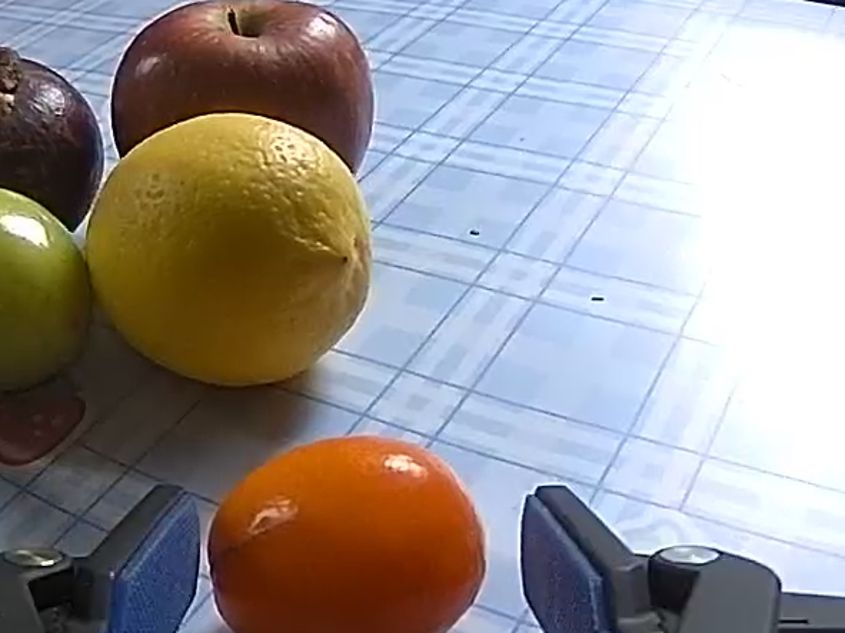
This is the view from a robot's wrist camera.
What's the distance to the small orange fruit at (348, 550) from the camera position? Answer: About 13.4cm.
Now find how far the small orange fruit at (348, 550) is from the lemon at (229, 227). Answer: About 8.1cm.
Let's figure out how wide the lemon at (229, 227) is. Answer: About 5.8cm.
